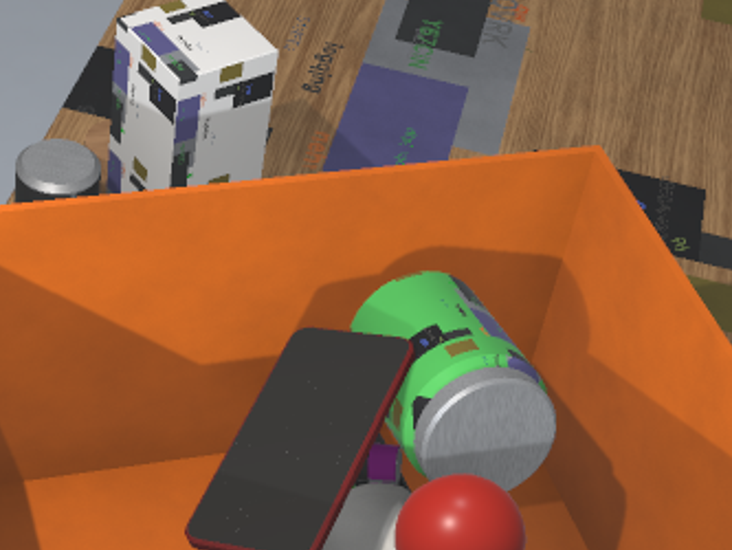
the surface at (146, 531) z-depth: 104.5 cm
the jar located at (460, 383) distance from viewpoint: 90.6 cm
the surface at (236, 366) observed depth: 104.9 cm
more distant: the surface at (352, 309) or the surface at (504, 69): The surface at (504, 69)
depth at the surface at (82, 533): 103.6 cm
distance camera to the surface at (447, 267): 105.0 cm
